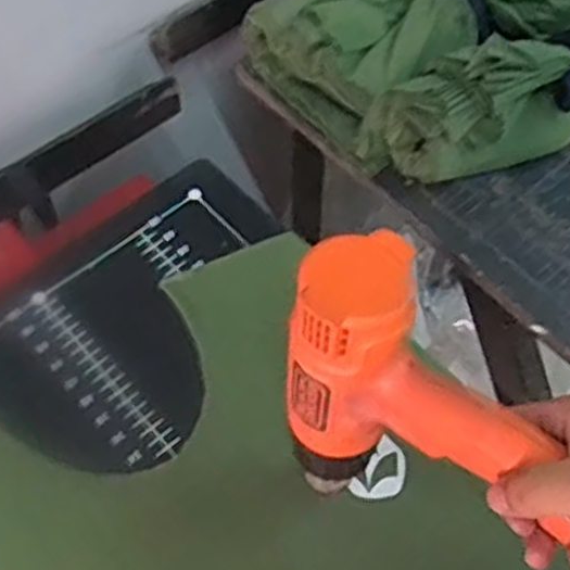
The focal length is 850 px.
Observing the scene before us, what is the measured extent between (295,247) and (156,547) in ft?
0.860

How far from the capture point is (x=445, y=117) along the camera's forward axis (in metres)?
0.670

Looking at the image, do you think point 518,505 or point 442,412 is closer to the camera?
point 518,505

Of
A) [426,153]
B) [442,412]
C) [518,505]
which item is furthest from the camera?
[426,153]

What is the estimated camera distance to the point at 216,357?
25.45 inches

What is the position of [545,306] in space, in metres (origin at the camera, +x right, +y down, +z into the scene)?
(0.213, 0.018, 0.685)

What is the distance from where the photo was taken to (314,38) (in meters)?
0.731

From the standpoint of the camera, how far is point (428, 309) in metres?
1.464

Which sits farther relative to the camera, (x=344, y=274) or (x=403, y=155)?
(x=403, y=155)

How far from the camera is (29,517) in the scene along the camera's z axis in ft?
1.913

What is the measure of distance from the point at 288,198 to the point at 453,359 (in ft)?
1.595

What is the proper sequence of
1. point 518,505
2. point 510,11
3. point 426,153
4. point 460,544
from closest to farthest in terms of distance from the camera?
1. point 518,505
2. point 460,544
3. point 426,153
4. point 510,11

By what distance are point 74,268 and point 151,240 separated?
0.069m

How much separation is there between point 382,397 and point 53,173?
42.5cm

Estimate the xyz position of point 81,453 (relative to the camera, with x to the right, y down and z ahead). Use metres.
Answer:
(-0.148, 0.123, 0.623)

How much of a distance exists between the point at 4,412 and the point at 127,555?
0.157 m

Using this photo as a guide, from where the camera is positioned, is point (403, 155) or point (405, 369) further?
point (403, 155)

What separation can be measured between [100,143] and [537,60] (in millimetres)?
384

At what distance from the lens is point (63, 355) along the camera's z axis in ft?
2.146

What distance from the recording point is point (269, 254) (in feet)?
2.273

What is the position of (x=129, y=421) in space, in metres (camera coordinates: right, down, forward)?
(-0.115, 0.102, 0.633)

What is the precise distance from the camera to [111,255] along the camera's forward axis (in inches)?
28.17

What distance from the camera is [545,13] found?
2.605ft
